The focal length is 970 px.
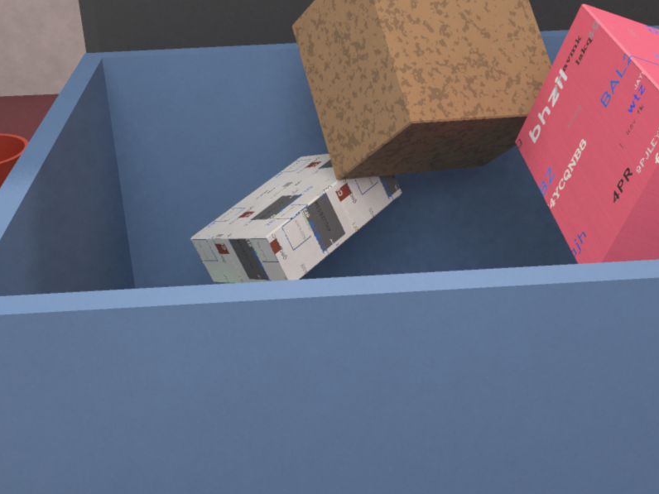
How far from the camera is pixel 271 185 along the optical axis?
539mm

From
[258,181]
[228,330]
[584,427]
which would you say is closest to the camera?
[228,330]

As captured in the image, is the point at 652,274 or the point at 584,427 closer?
the point at 652,274

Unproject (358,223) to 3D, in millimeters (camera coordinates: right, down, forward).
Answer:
(15, -12, 503)

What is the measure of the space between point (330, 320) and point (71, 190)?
0.20 m

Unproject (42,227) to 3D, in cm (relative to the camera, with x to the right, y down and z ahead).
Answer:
(-12.0, -0.8, 40.5)

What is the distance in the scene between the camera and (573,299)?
1.008ft

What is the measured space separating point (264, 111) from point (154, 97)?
0.07 metres

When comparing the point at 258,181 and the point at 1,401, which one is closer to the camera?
the point at 1,401

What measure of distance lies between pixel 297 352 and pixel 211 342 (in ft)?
0.09

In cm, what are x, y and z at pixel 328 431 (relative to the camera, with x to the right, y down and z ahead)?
(0.0, 6.2, 32.6)

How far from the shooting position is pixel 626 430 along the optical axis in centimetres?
33.2

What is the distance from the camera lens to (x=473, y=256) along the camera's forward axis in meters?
0.63

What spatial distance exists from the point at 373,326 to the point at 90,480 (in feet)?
0.37

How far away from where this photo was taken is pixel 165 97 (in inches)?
22.33

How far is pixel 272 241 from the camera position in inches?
18.43

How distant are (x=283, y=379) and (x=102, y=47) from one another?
1.242 ft

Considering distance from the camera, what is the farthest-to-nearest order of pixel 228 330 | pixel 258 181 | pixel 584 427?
pixel 258 181
pixel 584 427
pixel 228 330

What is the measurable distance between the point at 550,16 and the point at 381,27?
0.29 meters

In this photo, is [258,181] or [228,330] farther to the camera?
[258,181]

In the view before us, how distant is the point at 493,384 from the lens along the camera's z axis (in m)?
0.32

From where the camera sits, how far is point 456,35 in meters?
0.47

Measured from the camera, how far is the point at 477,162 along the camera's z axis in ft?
1.75
